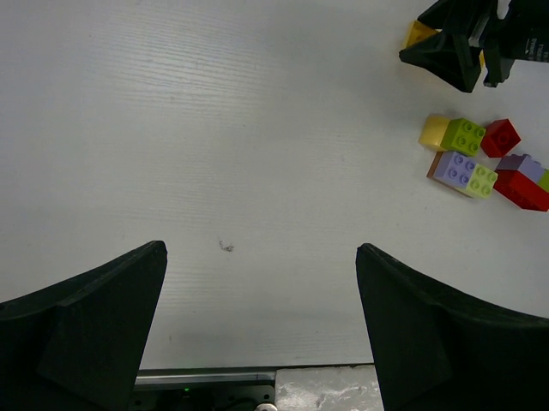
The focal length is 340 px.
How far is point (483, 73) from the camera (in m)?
0.360
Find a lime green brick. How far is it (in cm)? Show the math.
Location: (464, 136)
Opposite edges: (446, 130), (480, 144)
Size in pixels = √((480 − 446)² + (144 − 130)²) = 37 px
True size ≈ 3.7 cm
Distance = focal length × true size / size in pixels = 340 × 3.7 / 37 = 34.0 cm
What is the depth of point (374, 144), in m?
0.369
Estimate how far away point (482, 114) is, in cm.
38.7
